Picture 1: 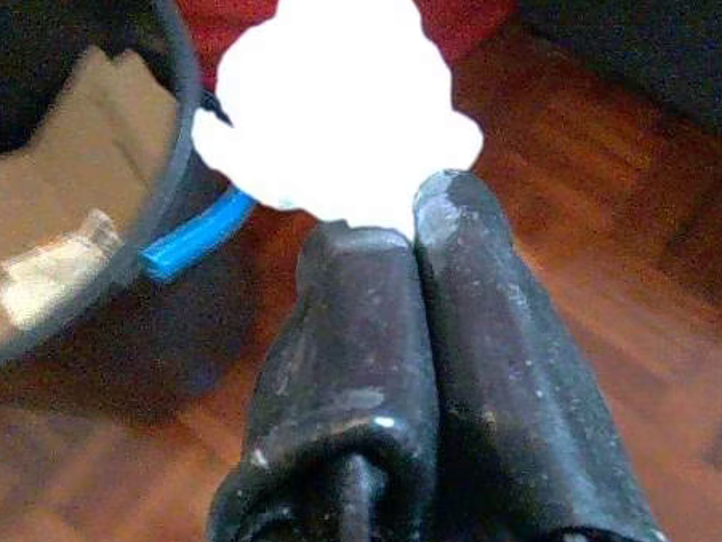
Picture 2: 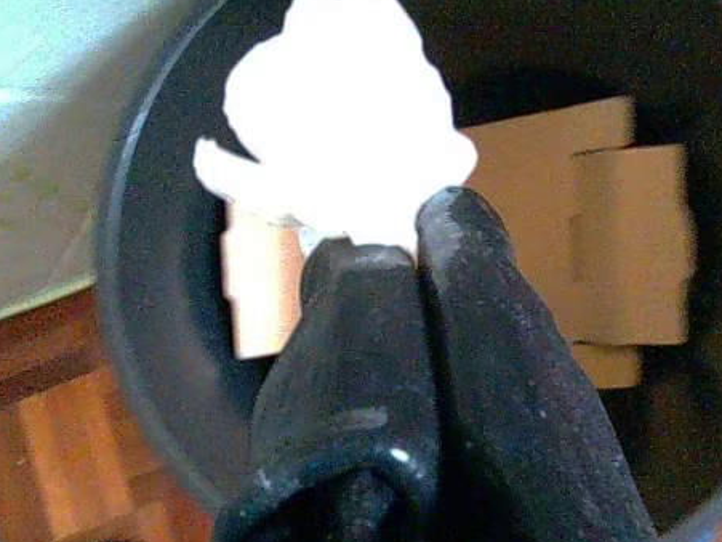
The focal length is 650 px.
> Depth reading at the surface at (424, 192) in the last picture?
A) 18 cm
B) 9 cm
B
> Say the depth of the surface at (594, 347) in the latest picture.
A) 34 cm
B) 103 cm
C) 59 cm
A
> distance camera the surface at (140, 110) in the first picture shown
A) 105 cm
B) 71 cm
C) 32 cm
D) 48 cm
D
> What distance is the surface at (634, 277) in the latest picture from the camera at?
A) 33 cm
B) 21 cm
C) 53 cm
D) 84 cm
A
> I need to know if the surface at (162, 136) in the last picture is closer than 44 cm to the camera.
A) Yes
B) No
A
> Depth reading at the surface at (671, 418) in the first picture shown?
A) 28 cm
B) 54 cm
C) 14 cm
B
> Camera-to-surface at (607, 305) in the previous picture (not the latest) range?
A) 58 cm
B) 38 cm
A
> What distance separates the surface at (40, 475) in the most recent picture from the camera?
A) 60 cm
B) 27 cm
A
